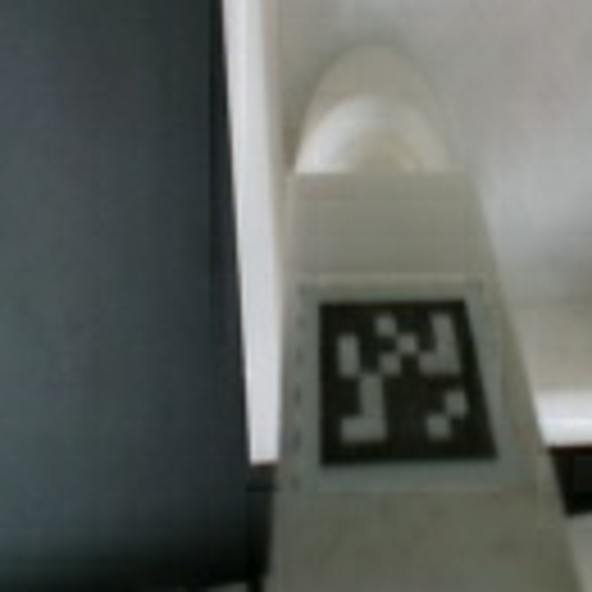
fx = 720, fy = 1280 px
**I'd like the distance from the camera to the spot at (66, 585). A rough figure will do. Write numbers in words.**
Nineteen centimetres

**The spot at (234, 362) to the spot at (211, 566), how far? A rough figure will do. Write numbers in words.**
Three centimetres

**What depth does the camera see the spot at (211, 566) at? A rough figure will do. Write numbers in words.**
Nineteen centimetres

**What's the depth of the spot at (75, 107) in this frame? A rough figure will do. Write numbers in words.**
Seventeen centimetres

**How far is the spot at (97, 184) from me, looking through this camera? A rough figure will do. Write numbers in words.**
Seventeen centimetres

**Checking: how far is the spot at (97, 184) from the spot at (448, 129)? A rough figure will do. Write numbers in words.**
Eight centimetres

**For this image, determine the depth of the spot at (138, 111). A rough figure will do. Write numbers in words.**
Sixteen centimetres

